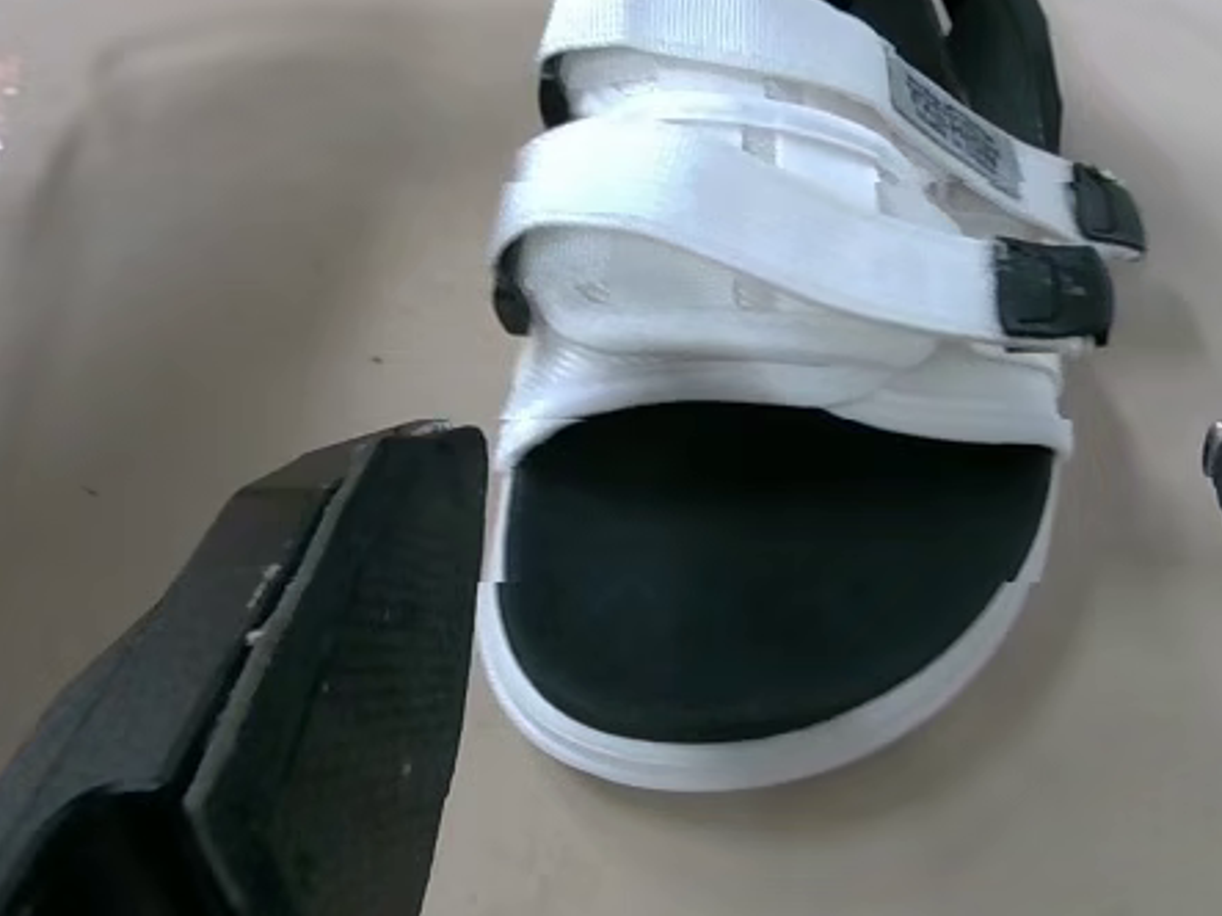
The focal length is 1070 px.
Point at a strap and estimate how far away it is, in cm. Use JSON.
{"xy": [671, 186], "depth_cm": 15.2}
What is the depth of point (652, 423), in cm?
18.0
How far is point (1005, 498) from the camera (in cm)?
17.8
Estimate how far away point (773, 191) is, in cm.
15.8
